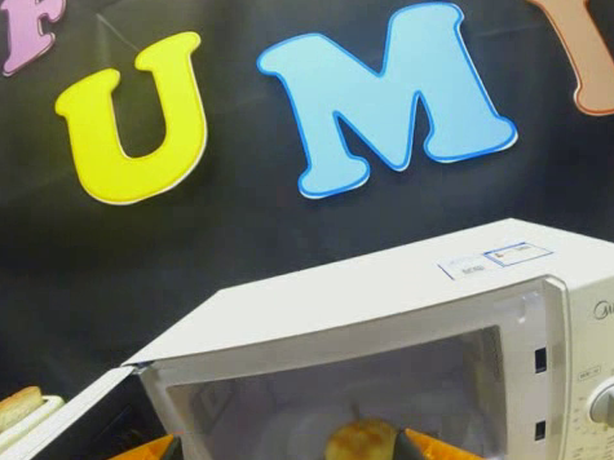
distance camera the point at (26, 328)
709 mm.
Depth reading at the point at (109, 238)?
699 mm.
Depth reading at the point at (75, 203)?
706 mm.
Depth reading at the point at (70, 173)?
709 mm.
What's the range from the camera to the point at (600, 344)?
212 mm.
Not the pixel distance, the real one: how far is the point at (600, 344) from the point at (75, 203)?
802 mm.
How far off is the point at (454, 31) from whoever took this picture?
586 mm.
